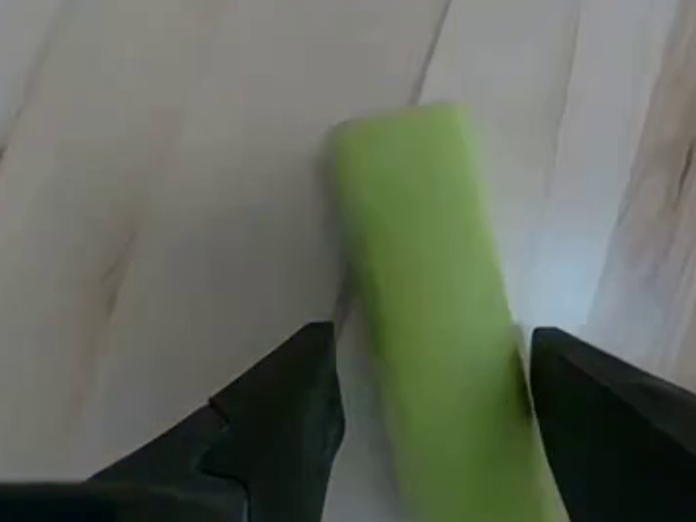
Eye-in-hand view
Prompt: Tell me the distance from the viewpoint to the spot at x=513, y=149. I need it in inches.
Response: 4.8 inches or so.

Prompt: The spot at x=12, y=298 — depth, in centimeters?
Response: Estimated at 12.6 centimeters.

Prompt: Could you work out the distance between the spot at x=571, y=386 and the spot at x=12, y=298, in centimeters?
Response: About 10.4 centimeters, straight-line.

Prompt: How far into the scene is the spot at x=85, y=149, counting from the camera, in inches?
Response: Looks like 5.0 inches.

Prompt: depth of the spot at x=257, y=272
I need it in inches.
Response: Its depth is about 4.8 inches.

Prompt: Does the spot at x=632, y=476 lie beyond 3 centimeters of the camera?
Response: Yes

